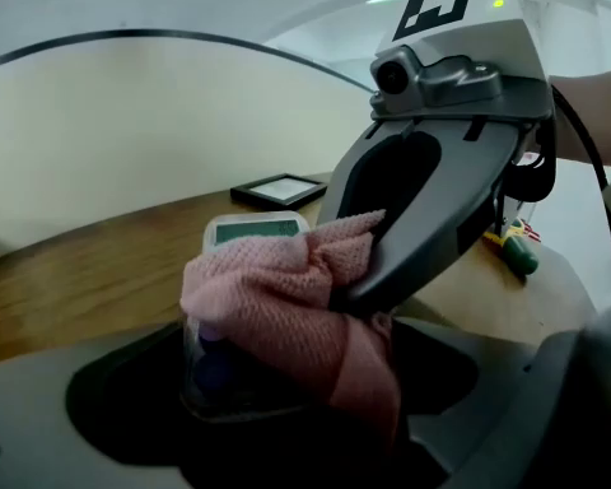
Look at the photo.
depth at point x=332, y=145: 48.3 centimetres
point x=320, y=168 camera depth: 48.5 centimetres
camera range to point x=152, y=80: 15.7 centimetres
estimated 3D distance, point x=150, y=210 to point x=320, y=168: 40.2 centimetres
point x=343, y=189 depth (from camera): 12.1 centimetres
